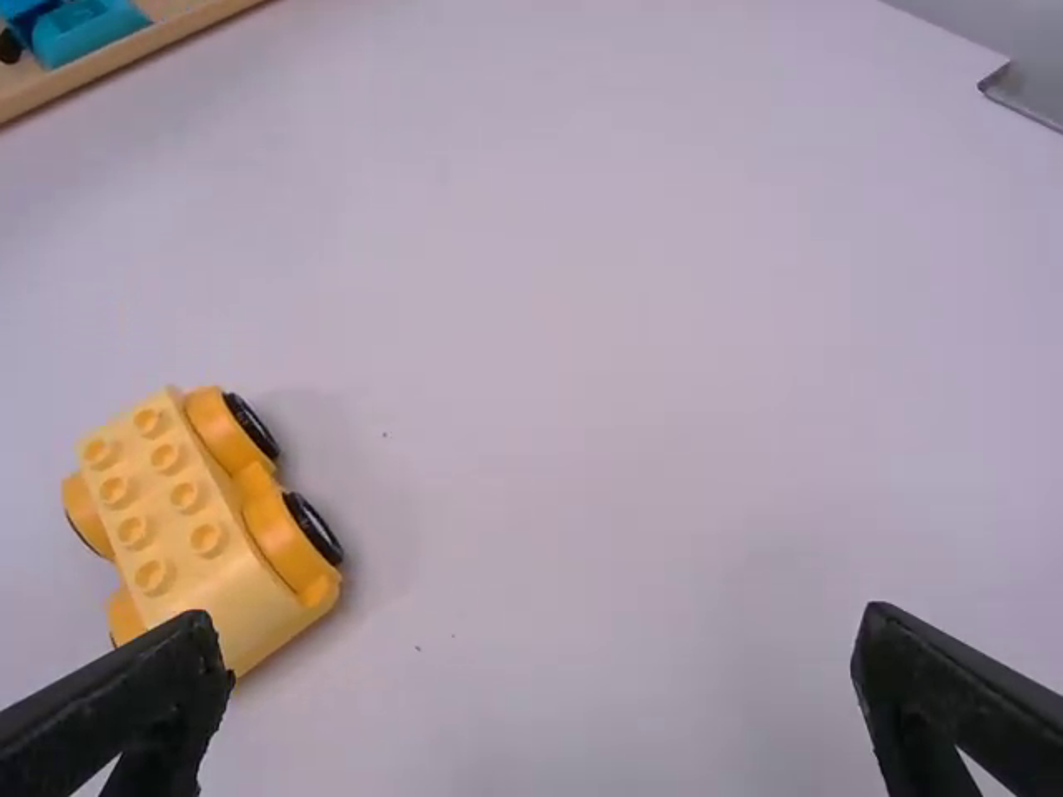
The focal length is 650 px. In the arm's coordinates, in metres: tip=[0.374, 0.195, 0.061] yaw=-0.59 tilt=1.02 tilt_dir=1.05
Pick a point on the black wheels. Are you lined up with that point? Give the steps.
Black wheels: at (313, 525)
Spot straight below the gripper: (578, 724)
Gap right in the image ≈ -0.075 m
Gap up in the image ≈ 0.052 m
Image right, in the arm's axes = (cos(yaw), sin(yaw)) = (cos(-0.59), sin(-0.59)) = (0.831, -0.556)
Image up, in the arm's axes = (-sin(yaw), cos(yaw)) = (0.556, 0.831)
Move = gap right × image right + gap up × image up = -0.075 × (0.831, -0.556) + 0.052 × (0.556, 0.831) = (-0.033, 0.085) m
Target = tip + move = (0.374, 0.195) + (-0.033, 0.085) = (0.341, 0.280) m
Length of the move = √((-0.033)² + 0.085²) = 0.091 m
Lined up (within 0.02 m)? 0.091 ≥ 0.02, so no
